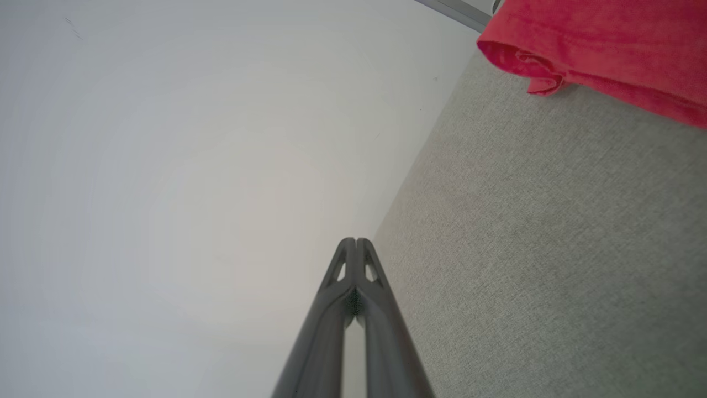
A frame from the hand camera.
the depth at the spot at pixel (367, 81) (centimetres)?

55.2

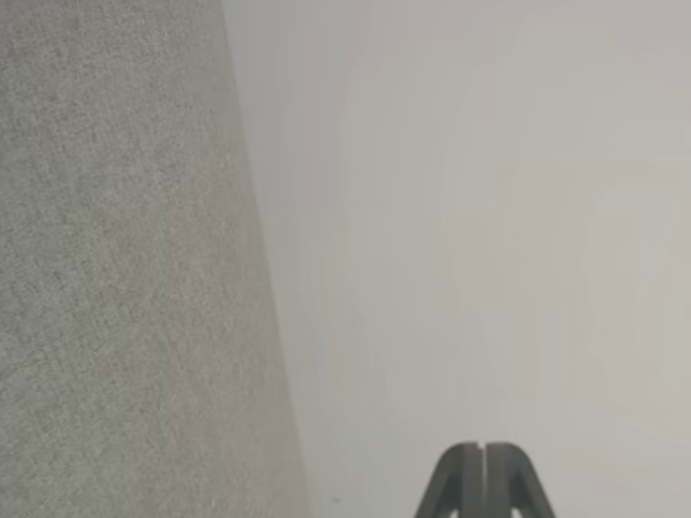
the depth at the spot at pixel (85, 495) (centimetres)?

22.9

